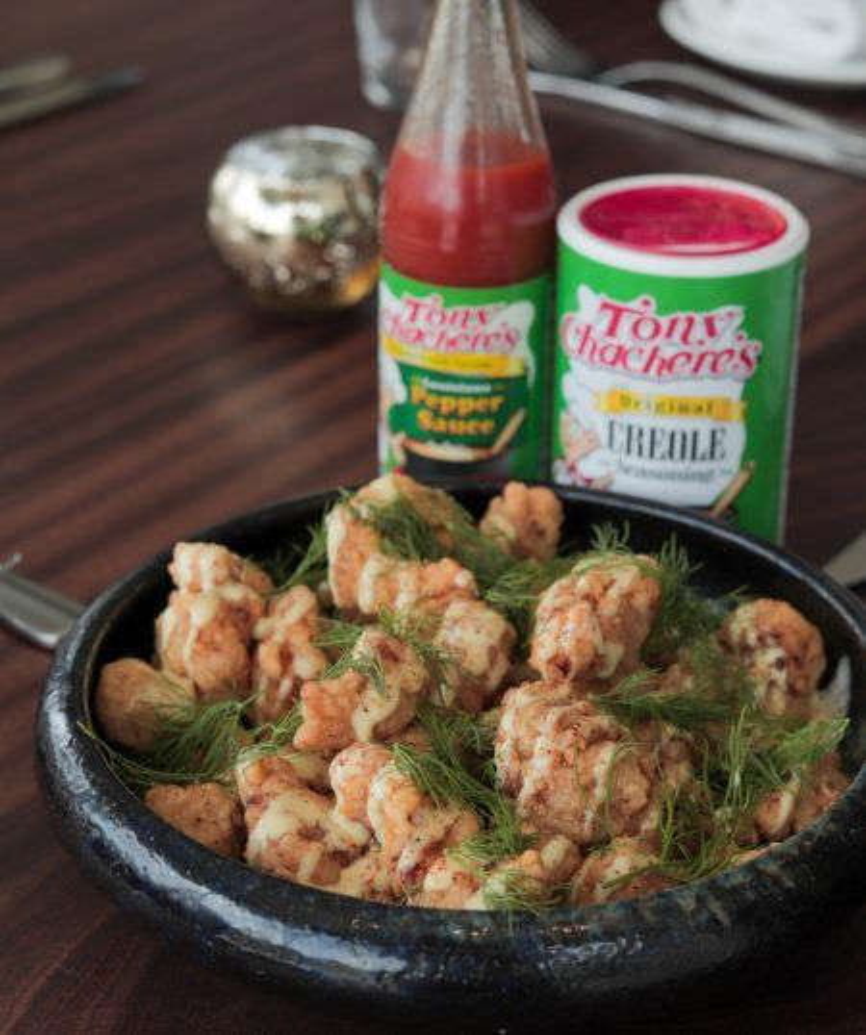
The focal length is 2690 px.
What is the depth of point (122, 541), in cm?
83.2
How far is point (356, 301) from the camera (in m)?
0.980
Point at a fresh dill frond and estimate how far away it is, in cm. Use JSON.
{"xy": [183, 747], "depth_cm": 66.9}
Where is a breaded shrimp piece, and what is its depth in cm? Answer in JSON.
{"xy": [587, 770], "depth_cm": 62.0}
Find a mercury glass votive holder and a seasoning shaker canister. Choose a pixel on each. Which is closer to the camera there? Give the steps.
Mercury glass votive holder: at (299, 218), depth ≈ 94.6 cm
Seasoning shaker canister: at (678, 345), depth ≈ 74.4 cm
Comparison: 74.4 < 94.6
Closer: seasoning shaker canister
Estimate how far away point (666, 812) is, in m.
0.628
